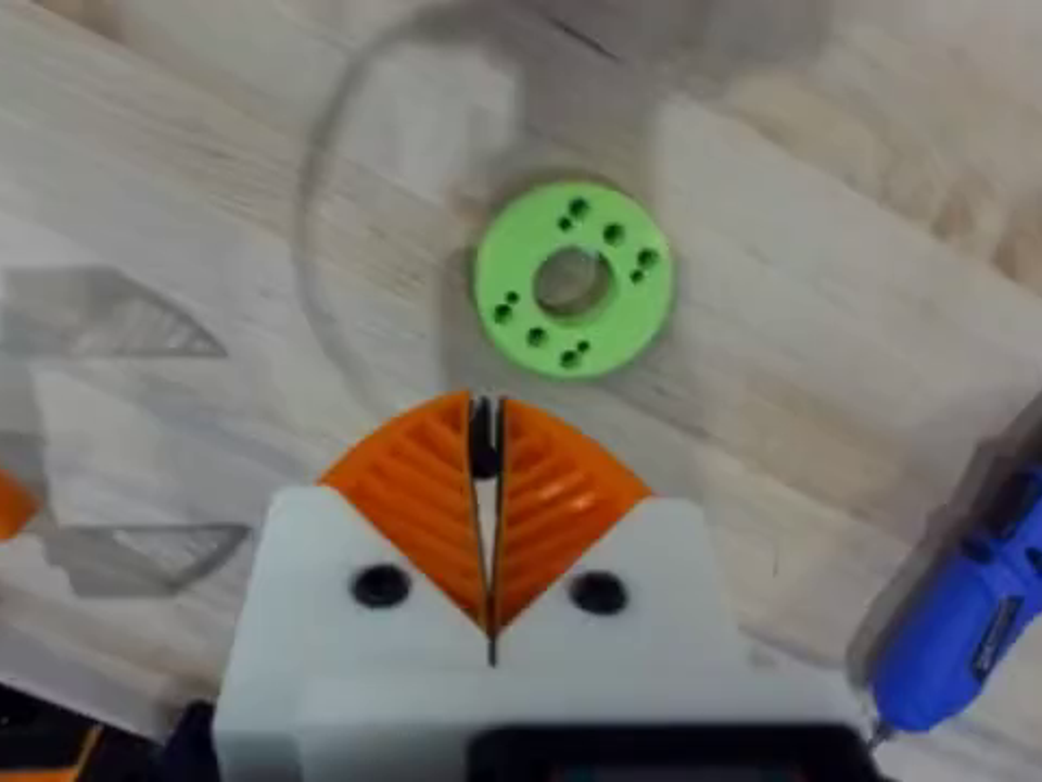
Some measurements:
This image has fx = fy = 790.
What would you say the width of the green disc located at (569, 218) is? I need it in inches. About 3.5 in.
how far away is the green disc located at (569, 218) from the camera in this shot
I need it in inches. About 13.5 in.
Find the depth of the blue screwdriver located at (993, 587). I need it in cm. About 38.9 cm.
